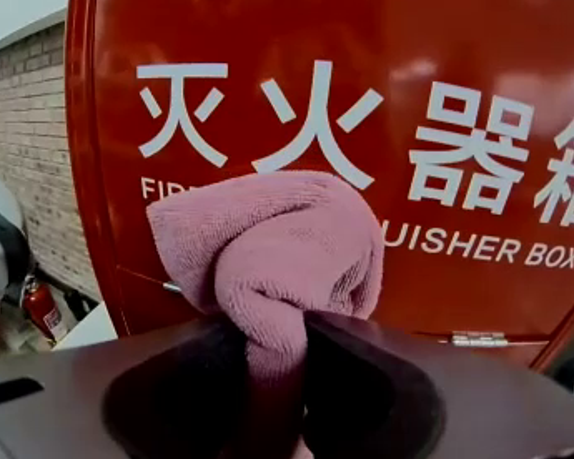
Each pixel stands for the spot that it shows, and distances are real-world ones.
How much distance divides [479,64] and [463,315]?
4.44 inches

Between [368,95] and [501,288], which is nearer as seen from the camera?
[368,95]

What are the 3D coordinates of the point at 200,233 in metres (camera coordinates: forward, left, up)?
(0.091, 0.032, -0.002)

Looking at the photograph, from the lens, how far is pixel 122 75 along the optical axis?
0.089 metres

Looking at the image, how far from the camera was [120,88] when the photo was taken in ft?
0.301

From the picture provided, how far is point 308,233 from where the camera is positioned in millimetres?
89

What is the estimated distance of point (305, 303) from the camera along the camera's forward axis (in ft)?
0.284

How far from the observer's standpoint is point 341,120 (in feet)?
0.265

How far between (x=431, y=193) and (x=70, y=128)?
0.605ft

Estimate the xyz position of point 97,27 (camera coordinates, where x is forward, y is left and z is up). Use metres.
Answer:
(0.079, 0.094, 0.094)

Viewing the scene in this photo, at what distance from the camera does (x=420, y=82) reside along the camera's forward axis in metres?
0.069

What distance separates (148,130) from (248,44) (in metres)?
0.060

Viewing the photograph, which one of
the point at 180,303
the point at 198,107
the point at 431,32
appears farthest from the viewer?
the point at 180,303

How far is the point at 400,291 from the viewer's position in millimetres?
111

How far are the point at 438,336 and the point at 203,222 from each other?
0.131 meters

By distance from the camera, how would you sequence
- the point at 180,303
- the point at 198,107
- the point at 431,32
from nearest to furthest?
the point at 431,32, the point at 198,107, the point at 180,303

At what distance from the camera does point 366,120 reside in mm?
79

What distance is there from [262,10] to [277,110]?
1.47 inches

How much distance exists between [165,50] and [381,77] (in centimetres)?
8.6

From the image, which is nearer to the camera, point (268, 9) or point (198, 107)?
point (268, 9)

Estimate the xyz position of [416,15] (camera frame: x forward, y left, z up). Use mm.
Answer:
(58, -44, 67)

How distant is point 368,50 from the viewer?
0.068 m

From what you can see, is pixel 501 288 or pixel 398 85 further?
pixel 501 288
